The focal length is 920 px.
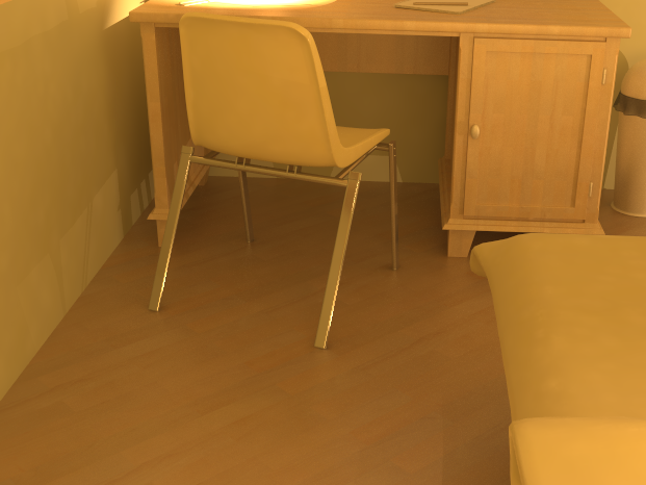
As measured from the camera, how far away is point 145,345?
2351 mm

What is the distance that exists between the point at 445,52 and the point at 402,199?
54cm

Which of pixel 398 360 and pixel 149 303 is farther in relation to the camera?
pixel 149 303

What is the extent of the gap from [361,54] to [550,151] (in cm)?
86

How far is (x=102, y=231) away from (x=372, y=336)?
92cm

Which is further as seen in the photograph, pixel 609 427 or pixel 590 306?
pixel 590 306

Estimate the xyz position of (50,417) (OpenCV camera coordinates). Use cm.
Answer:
(-59, 38, 206)

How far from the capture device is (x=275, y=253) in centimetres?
287

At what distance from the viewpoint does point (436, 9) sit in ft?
8.80

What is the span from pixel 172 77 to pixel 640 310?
5.74 feet

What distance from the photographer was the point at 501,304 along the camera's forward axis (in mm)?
1729

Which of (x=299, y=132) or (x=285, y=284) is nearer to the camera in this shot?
(x=299, y=132)

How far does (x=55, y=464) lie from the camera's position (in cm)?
190

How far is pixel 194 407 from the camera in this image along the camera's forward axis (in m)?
2.09

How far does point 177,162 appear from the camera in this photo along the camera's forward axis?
9.71 ft

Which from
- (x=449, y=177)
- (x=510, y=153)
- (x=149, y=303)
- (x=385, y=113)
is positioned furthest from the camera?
(x=385, y=113)

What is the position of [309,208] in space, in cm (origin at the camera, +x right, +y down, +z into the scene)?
(-5, -12, 322)

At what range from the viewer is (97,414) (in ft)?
6.78

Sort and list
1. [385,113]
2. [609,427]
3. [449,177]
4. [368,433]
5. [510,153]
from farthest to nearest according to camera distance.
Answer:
1. [385,113]
2. [449,177]
3. [510,153]
4. [368,433]
5. [609,427]

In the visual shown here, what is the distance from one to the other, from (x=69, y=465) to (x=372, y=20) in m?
1.41

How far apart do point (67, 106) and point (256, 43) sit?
23.2 inches

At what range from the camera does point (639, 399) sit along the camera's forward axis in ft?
4.34

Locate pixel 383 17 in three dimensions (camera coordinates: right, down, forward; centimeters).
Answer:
(17, -63, 259)
